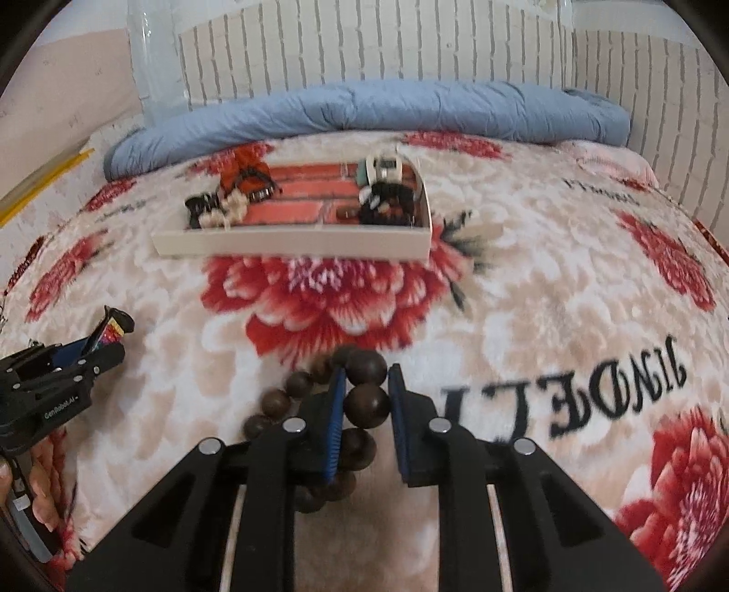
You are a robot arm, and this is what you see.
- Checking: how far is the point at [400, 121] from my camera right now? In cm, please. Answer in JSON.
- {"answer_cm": 67.2}
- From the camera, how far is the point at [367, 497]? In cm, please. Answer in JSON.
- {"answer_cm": 12.0}
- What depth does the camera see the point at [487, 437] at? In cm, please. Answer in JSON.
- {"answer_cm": 14.1}
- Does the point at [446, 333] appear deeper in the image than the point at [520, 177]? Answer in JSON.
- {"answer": false}
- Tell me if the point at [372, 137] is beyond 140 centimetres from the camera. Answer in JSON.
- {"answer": false}
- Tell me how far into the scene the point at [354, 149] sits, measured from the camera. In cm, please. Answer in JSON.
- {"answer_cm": 54.9}
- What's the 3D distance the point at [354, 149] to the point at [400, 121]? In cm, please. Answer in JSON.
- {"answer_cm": 24.7}
